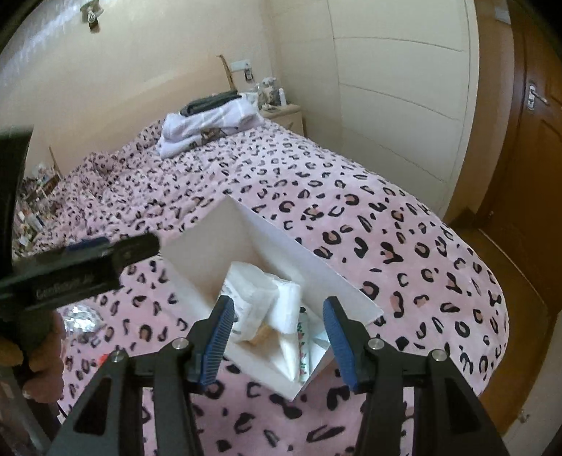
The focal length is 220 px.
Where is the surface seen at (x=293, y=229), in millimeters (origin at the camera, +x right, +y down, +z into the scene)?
(23, 3, 430)

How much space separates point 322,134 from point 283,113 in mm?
339

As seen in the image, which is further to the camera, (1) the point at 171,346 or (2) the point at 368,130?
(2) the point at 368,130

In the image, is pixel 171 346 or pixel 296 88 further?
pixel 296 88

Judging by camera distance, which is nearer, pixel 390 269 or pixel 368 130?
pixel 390 269

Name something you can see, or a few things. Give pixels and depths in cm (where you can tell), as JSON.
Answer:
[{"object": "pink leopard-print bedcover", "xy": [354, 208], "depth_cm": 44.8}, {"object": "nightstand", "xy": [285, 116], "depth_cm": 157.2}, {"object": "floral-printed tube", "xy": [304, 339]}, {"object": "open white cardboard box", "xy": [267, 230], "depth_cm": 22.5}, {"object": "crinkly clear plastic packet", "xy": [80, 317]}]

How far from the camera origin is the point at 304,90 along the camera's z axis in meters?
1.447

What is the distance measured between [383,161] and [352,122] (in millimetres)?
307

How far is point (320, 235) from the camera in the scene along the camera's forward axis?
16.29 inches

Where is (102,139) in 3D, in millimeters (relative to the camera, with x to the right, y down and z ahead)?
(-1376, -718, 1217)

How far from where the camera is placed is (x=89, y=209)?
70.8 cm

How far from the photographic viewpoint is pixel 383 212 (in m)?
0.432

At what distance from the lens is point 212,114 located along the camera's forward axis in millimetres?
896

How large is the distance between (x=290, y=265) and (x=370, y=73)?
112.1cm

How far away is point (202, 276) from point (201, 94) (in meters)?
1.725

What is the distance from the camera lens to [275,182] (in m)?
0.573

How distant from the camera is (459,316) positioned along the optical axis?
268 millimetres

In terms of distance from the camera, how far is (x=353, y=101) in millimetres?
1084
